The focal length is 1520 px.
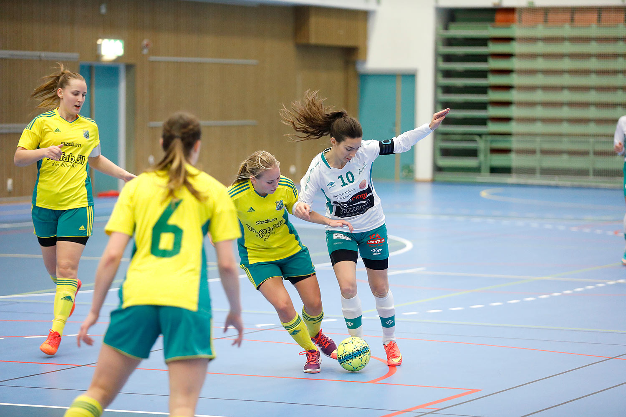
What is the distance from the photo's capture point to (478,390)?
9.22 m

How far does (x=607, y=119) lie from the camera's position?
40540mm

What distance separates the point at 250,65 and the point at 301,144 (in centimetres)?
350

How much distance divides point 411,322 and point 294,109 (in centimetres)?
273

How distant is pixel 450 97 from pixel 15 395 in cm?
3481

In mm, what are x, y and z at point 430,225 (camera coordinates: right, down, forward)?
(2024, 297, 26034)

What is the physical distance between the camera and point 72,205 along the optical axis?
11334 mm

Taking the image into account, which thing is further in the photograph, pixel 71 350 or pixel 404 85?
pixel 404 85

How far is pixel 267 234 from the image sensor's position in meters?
10.1

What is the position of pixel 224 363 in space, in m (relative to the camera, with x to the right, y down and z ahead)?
(-0.61, 1.08, 10.55)

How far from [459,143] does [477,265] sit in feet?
82.0

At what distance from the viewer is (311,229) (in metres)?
25.6

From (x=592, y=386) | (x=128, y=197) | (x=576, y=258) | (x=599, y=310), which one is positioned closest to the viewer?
(x=128, y=197)

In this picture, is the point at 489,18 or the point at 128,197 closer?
the point at 128,197

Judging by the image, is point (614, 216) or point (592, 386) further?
point (614, 216)

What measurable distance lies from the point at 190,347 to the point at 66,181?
5715mm

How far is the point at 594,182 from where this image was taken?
4054cm

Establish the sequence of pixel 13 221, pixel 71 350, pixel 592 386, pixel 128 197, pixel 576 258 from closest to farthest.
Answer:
pixel 128 197 < pixel 592 386 < pixel 71 350 < pixel 576 258 < pixel 13 221

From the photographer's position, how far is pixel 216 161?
3795cm

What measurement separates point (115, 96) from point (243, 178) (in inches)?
971

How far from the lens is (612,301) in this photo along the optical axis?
14.6m

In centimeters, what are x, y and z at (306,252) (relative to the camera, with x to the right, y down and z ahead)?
(-4, 30, 1038)

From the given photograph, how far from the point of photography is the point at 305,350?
34.8 feet
